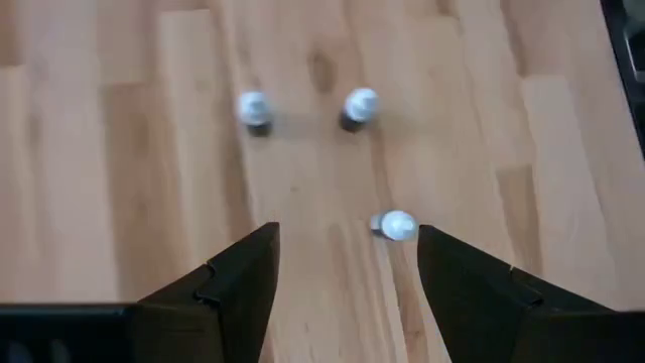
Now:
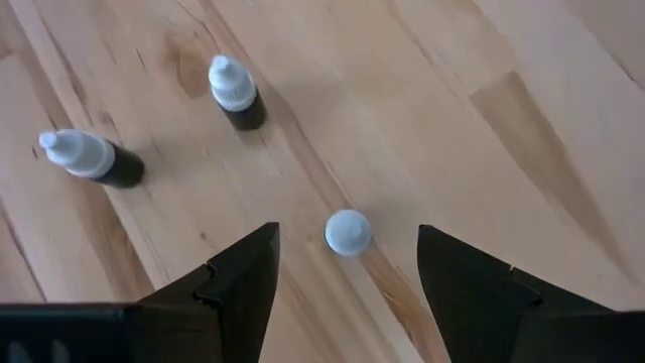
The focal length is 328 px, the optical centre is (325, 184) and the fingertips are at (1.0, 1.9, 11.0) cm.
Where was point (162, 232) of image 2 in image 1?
[268, 176]
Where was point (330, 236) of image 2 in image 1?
[387, 224]
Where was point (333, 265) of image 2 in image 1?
[369, 242]
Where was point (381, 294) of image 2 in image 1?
[394, 284]
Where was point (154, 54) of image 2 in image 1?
[304, 51]
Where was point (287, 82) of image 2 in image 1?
[385, 110]
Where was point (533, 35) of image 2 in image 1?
[553, 146]
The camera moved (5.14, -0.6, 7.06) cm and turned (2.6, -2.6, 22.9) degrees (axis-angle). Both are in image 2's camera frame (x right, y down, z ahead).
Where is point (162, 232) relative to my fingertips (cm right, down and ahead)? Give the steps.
Match in image 1: (268, 176)
Lens distortion: small
Corrected for the turn = (268, 176) rotated by (-2.6, 2.6, -22.9) degrees = (287, 210)
Shift in x = 287 - 162 = 125 px
Pixels from centre = 287 - 325 = -38 px
Depth = (focal length * move right - pixels from centre * move ahead) / shift = (328 * 5.14 - (-38) * 7.06) / 125 = (1685.92 - (-268.28)) / 125 = 1954.2 / 125 = 15.6 cm
Right of the camera = (x - centre x) * depth / focal length = (162 - 325) * 15.6 / 328 = -7.8 cm
Down from the camera = (y - centre y) * depth / focal length = (232 - 184) * 15.6 / 328 = 2.3 cm
Offset = (right, down, depth) - fingertips = (-7.8, 2.3, 15.6) - (1.0, 1.9, 11.0) = (-8.8, 0.4, 4.6) cm
Between the fingers? no
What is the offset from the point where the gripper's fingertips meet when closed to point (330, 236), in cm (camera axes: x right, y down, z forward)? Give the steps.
Match in image 1: (387, 224)
Lens distortion: small
Corrected for the turn = (387, 224) rotated by (-2.6, 2.6, -22.9) degrees = (416, 209)
Shift in x = 416 - 330 = 86 px
Pixels from centre = 416 - 325 = 91 px
Depth = (focal length * move right - pixels from centre * move ahead) / shift = (328 * 5.14 - 91 * 7.06) / 86 = (1685.92 - 642.46) / 86 = 1043.46 / 86 = 12.1 cm
Right of the camera = (x - centre x) * depth / focal length = (330 - 325) * 12.1 / 328 = 0.2 cm
Down from the camera = (y - centre y) * depth / focal length = (236 - 184) * 12.1 / 328 = 1.9 cm
Offset = (right, down, depth) - fingertips = (0.2, 1.9, 12.1) - (1.0, 1.9, 11.0) = (-0.8, 0.0, 1.1) cm
Between the fingers? maybe
